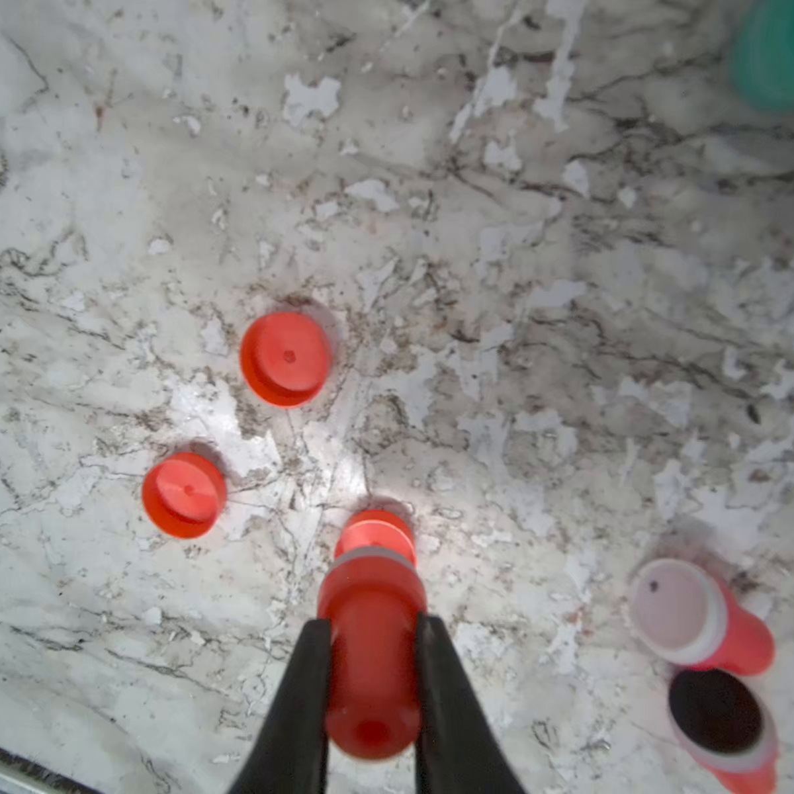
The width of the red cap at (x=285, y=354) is 2.7 cm.
